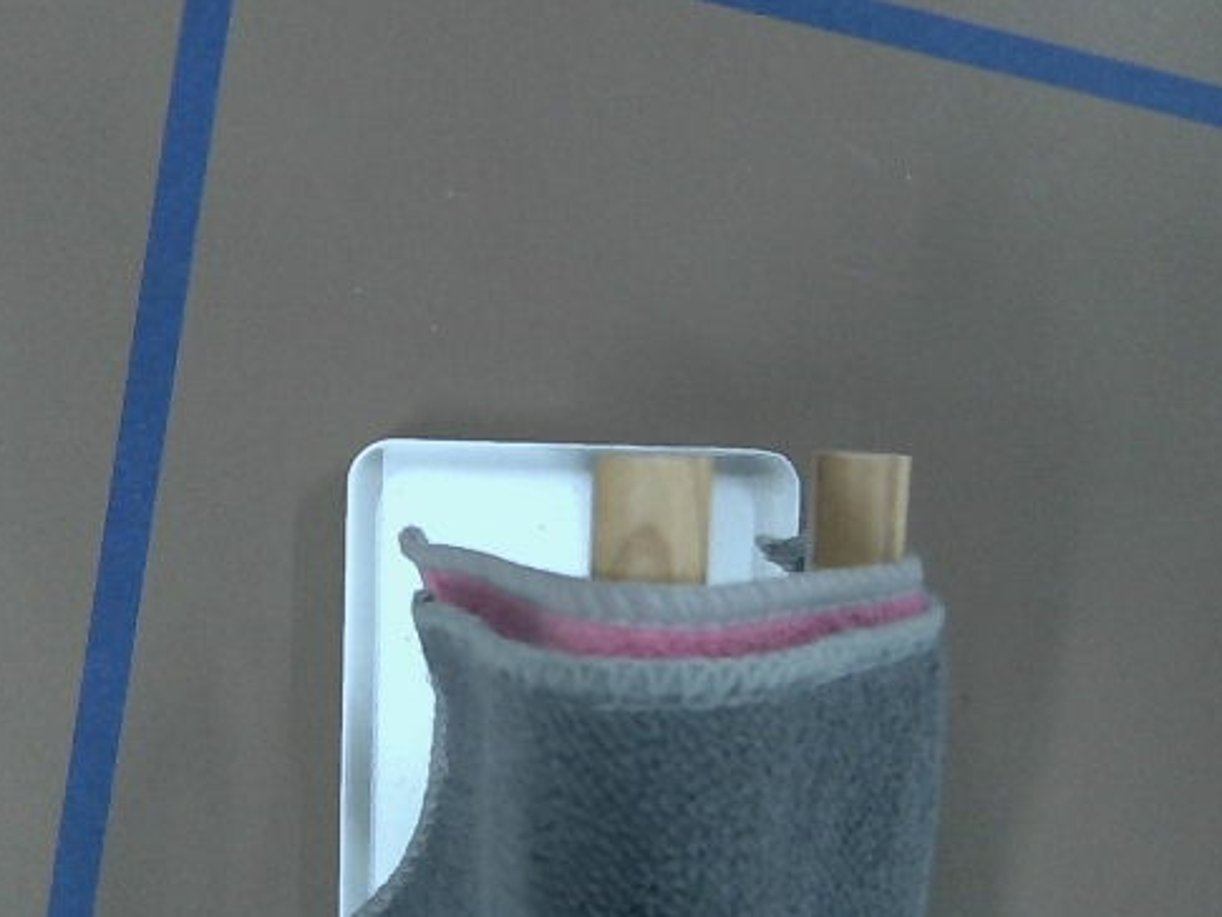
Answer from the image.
[request] Check whether the sticks measures more than 3 centimeters from side to side. (Y/N)
[reply] N
[request] Out of the cloth and the tray, which one is the farther away?
[reply] The tray
[request] How far does the sticks lie from the point of view of this shot? A rough figure will do.
[reply] Around 14 centimeters
